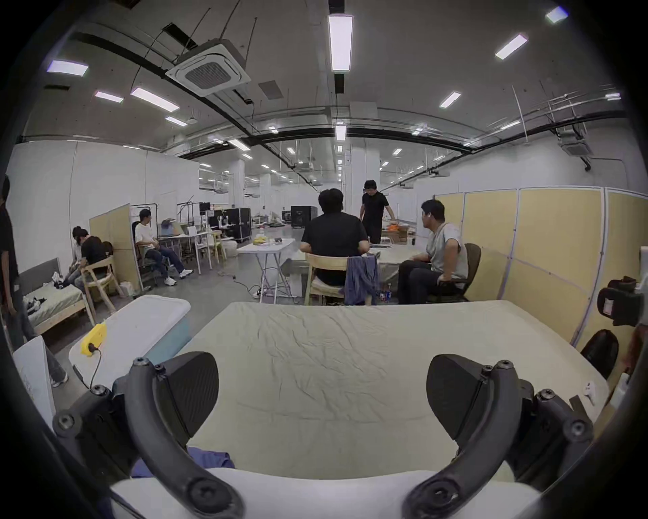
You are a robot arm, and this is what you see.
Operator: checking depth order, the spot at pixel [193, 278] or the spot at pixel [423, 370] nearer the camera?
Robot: spot at pixel [423, 370]
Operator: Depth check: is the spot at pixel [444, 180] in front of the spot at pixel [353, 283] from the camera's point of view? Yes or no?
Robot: no
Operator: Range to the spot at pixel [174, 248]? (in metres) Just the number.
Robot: 3.56
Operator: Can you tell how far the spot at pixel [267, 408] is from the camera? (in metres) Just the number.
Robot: 0.45
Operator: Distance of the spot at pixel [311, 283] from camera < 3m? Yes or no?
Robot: yes
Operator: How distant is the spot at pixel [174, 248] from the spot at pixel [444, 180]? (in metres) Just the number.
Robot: 5.83
